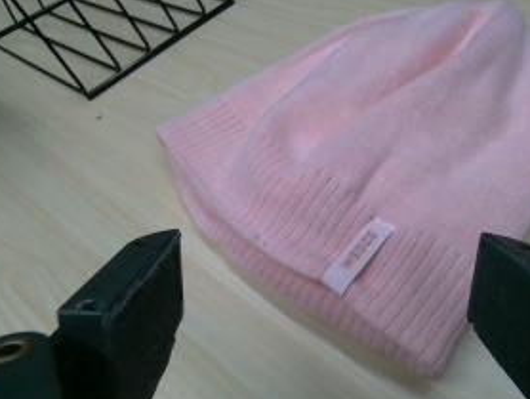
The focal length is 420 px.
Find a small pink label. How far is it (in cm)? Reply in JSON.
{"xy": [357, 254], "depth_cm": 16.1}
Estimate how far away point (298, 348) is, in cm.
17.1
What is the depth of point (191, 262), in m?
0.20
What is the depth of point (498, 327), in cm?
8.5
